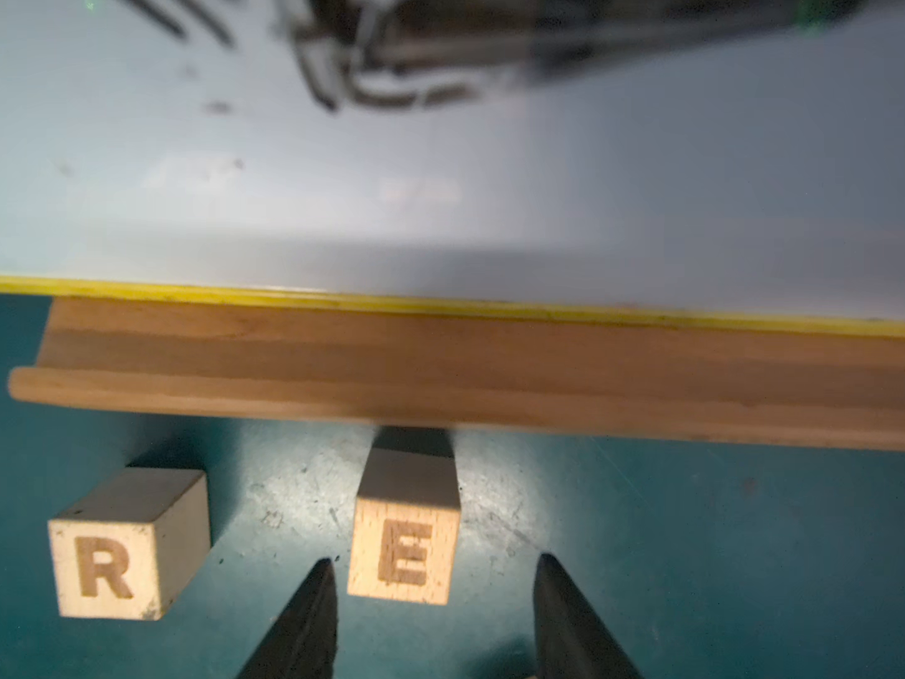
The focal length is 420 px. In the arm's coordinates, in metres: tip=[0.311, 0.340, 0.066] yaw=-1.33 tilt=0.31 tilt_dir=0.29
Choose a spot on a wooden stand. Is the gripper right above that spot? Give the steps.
Wooden stand: pixel (207, 360)
Where the gripper would land: (442, 542)
Offset right in the picture ≈ -0.047 m
Offset up in the picture ≈ 0.052 m
Picture right, in the arm's axes = (cos(yaw), sin(yaw)) = (cos(-1.33), sin(-1.33)) = (0.238, -0.971)
Picture up, in the arm's axes = (-sin(yaw), cos(yaw)) = (0.971, 0.238)
Move = offset right × picture right + offset up × picture up = -0.047 × (0.238, -0.971) + 0.052 × (0.971, 0.238) = (0.039, 0.058) m
Target = tip + move = (0.311, 0.340) + (0.039, 0.058) = (0.350, 0.398) m
Length of the move = √(0.039² + 0.058²) = 0.070 m
Lined up (within 0.02 m)? 0.070 ≥ 0.02, so no
